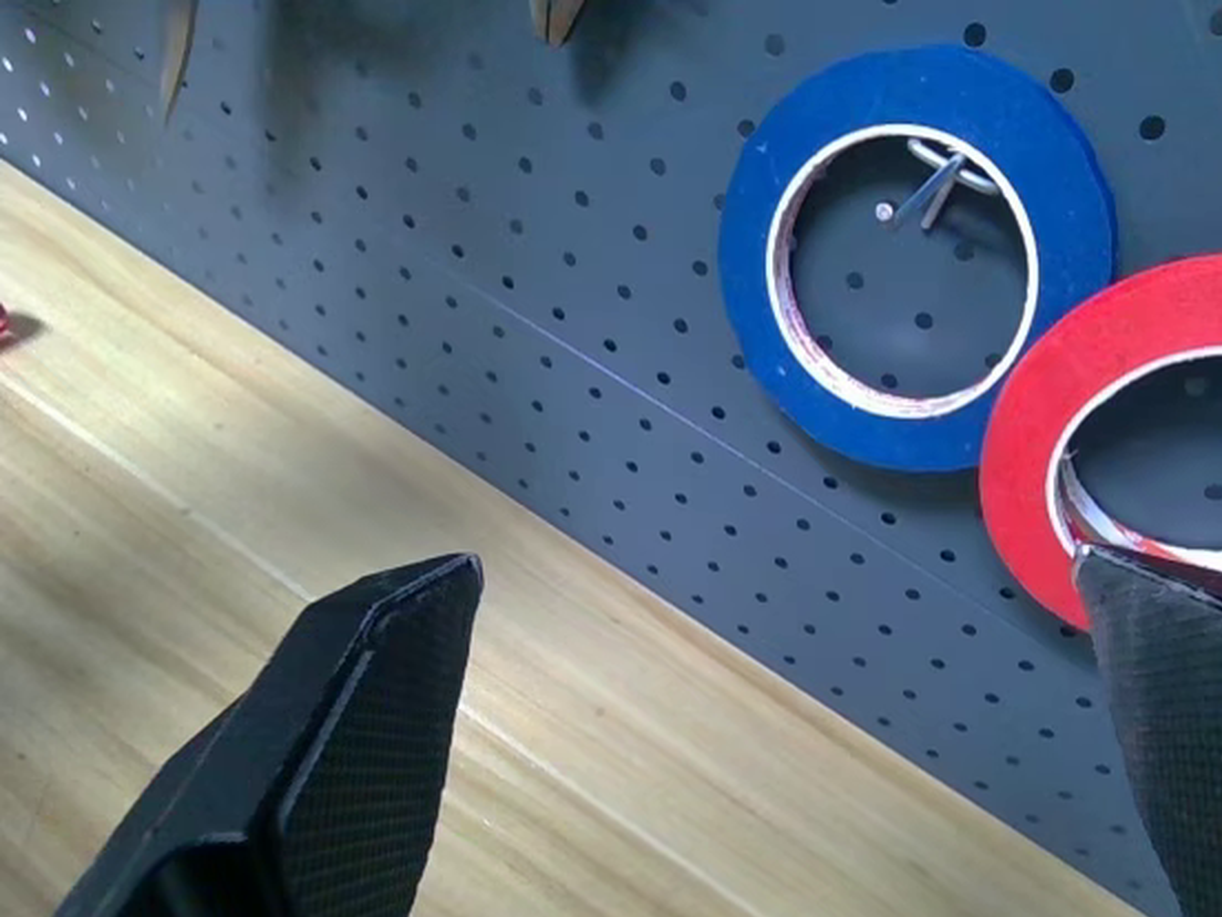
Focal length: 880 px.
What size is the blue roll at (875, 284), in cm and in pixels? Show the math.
Physical span ≈ 11.2 cm
Endpoints: (784, 410), (1027, 75)
Apparent span = √((1027 - 784)² + (410 - 75)²) = 414 px
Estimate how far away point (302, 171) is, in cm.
36.7
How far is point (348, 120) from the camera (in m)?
0.33
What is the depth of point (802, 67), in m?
0.22
